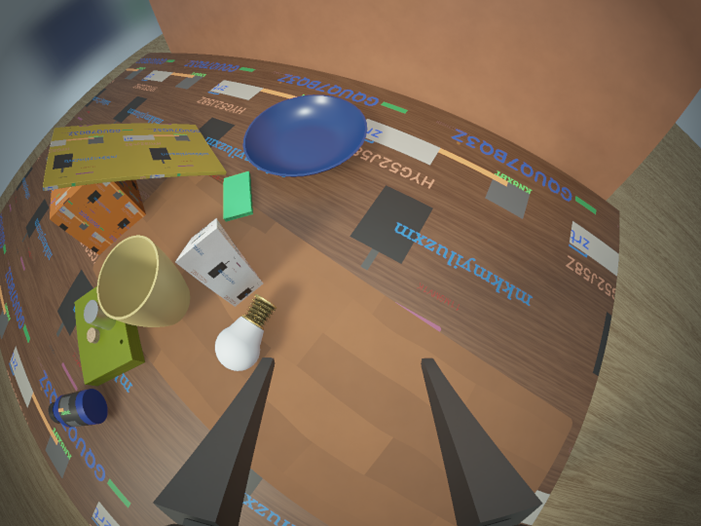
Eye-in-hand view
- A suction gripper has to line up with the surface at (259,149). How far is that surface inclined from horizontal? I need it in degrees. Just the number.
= 38
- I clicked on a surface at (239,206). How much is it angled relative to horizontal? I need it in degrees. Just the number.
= 0
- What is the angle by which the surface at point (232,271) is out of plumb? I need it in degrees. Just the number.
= 0
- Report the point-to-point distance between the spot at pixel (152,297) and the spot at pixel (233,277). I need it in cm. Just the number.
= 7.9
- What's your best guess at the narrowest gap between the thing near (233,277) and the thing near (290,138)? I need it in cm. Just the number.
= 7.8
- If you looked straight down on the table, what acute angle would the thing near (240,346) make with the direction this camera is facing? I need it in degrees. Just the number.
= 32
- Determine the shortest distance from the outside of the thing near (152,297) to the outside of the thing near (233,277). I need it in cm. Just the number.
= 2.3
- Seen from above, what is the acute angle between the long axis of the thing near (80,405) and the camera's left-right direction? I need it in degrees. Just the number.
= 20
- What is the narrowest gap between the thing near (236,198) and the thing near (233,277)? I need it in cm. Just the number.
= 0.7
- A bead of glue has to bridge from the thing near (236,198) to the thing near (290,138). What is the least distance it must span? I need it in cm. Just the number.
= 1.8
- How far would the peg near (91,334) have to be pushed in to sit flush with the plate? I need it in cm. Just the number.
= 0.8
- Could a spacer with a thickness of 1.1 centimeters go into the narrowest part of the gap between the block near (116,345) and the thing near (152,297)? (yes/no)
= yes
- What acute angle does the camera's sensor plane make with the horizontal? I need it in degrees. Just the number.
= 24
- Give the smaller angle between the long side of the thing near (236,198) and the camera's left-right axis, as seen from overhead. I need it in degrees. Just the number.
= 76
